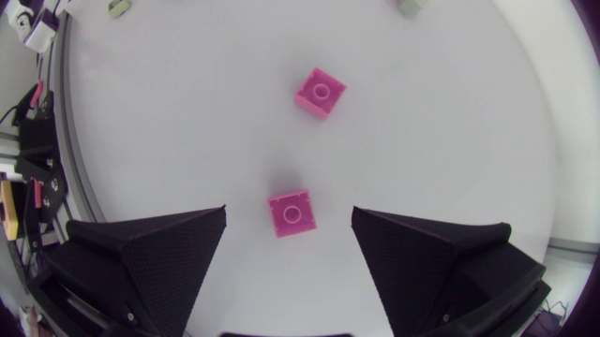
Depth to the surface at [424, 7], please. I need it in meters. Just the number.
0.208
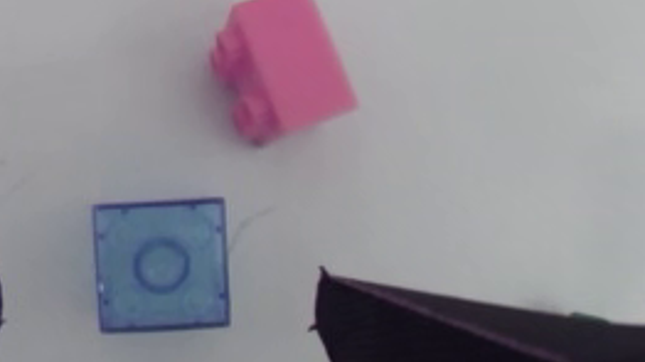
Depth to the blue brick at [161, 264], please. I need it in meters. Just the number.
0.123
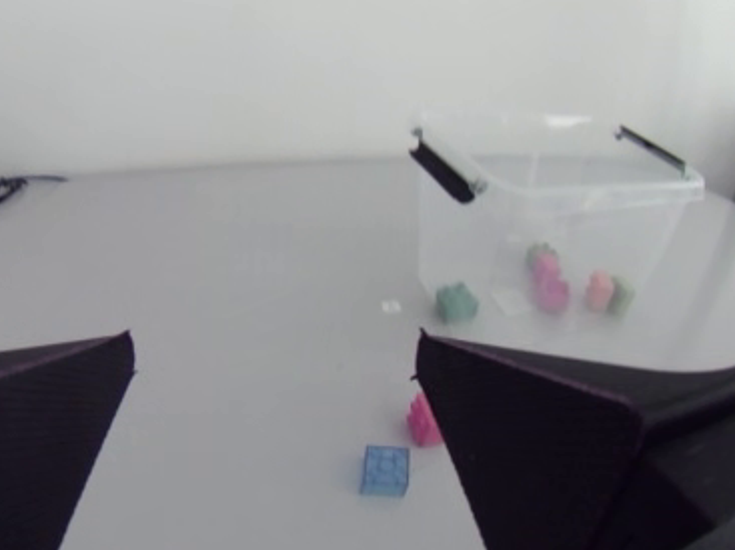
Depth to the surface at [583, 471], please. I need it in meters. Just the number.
0.056
